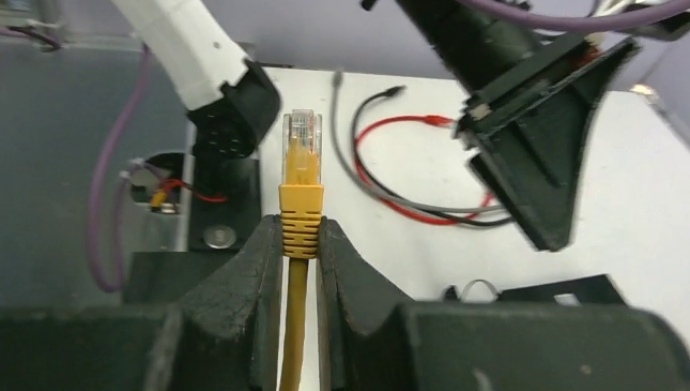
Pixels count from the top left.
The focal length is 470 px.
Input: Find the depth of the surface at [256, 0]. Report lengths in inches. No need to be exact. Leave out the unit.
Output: 27
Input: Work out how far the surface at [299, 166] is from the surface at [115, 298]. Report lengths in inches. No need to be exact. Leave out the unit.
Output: 15
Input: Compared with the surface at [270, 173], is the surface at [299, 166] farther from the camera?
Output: no
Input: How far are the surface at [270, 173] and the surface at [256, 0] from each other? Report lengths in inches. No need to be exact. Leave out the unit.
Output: 11
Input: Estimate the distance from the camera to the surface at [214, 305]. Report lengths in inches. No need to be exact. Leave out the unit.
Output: 3
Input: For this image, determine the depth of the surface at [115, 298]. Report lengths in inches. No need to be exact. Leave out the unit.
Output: 17
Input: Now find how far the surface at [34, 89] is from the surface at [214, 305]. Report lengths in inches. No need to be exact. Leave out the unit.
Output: 26
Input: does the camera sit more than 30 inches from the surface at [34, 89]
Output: no
